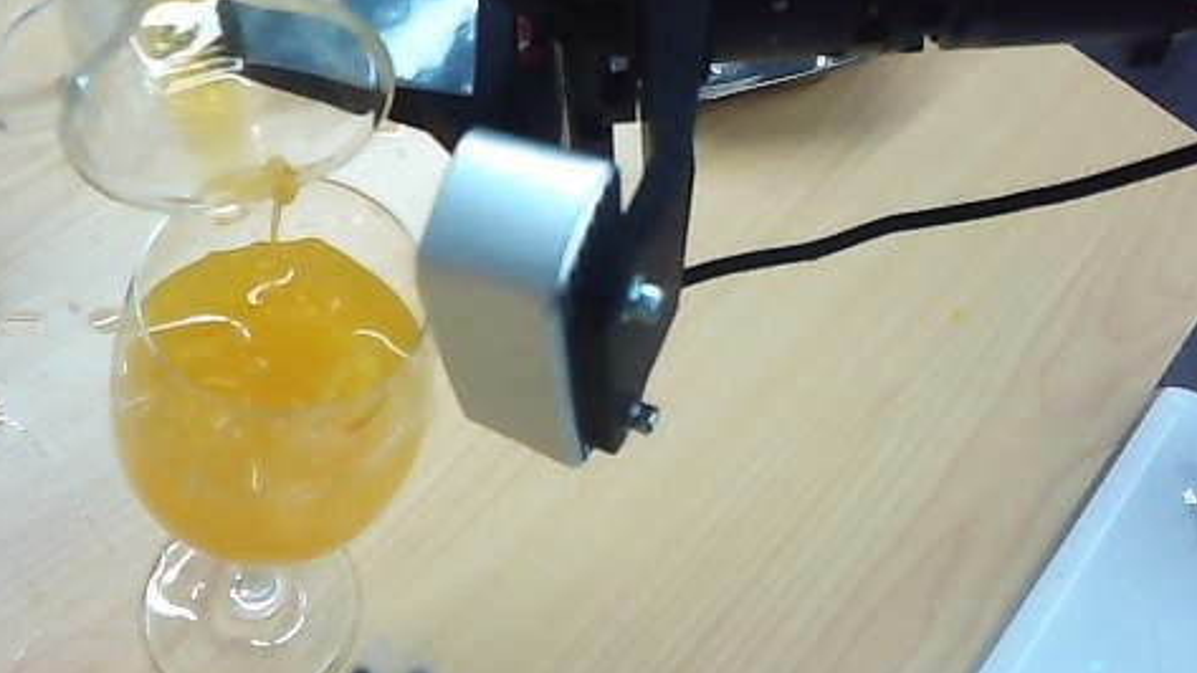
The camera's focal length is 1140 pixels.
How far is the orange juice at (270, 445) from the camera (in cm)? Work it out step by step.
True size ≈ 7.7 cm
Edges: (270, 241), (270, 560)
Size in pixels = 560 - 241 = 319 px
Distance from the camera = focal length · true size / size in pixels = 1140 · 7.7 / 319 = 27.5 cm
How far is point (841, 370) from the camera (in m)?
0.519
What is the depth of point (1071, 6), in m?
0.210
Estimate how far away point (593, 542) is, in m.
0.446
